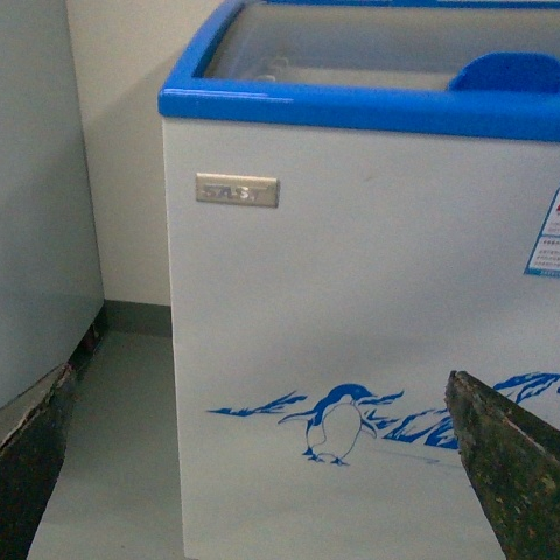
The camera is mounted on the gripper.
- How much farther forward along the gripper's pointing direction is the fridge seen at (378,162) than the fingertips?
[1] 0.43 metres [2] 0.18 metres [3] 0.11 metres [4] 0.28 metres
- [4]
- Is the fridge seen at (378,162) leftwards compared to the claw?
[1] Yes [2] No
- [2]
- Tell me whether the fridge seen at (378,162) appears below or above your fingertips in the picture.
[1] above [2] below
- [1]
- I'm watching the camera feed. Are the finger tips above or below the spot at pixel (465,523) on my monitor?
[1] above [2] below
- [1]
